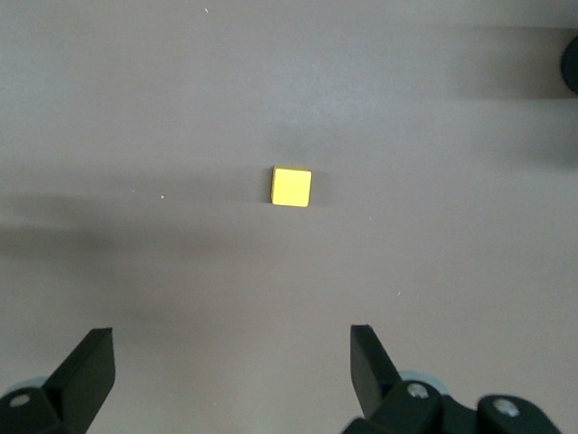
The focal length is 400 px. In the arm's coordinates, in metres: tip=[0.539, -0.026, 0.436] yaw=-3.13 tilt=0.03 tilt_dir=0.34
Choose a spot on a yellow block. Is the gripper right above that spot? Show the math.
Yellow block: pixel (292, 183)
Where the gripper would land: (257, 188)
Error right in the picture ~ 0.049 m
Error up in the picture ~ 0.013 m
Picture right, in the arm's axes = (cos(yaw), sin(yaw)) = (cos(-3.13), sin(-3.13)) = (-1.000, -0.012)
Picture up, in the arm's axes = (-sin(yaw), cos(yaw)) = (0.012, -1.000)
Move = error right * picture right + error up * picture up = 0.049 * (-1.000, -0.012) + 0.013 * (0.012, -1.000) = (-0.049, -0.014) m
New position = tip + move = (0.539, -0.026) + (-0.049, -0.014) = (0.490, -0.040) m
Distance to move = sqrt((-0.049)**2 + (-0.014)**2) = 0.051 m
Lined up (within 0.02 m)? 0.051 >= 0.02, so no
